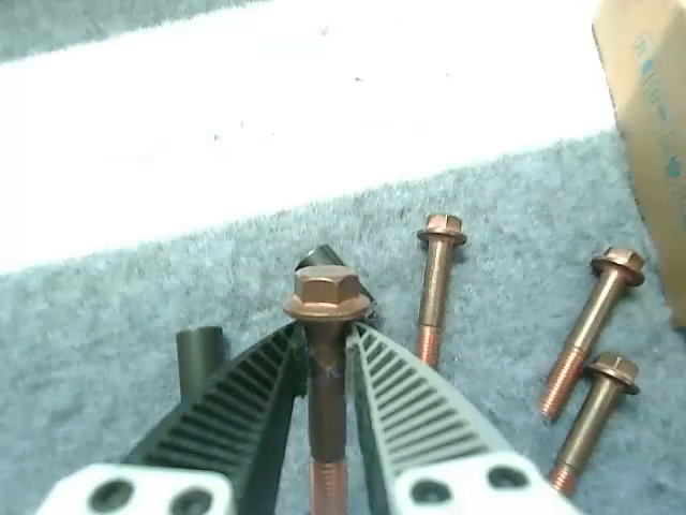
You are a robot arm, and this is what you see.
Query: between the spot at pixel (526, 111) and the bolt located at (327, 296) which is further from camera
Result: Looks like the spot at pixel (526, 111).
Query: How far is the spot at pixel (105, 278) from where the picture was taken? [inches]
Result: Looks like 8.1 inches.
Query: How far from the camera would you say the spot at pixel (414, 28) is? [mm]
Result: Close to 236 millimeters.
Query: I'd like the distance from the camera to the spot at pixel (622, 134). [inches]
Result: Roughly 8.7 inches from the viewpoint.
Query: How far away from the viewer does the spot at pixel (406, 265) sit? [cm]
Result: Depth: 20.7 centimeters.
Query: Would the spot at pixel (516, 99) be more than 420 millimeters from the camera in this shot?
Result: no
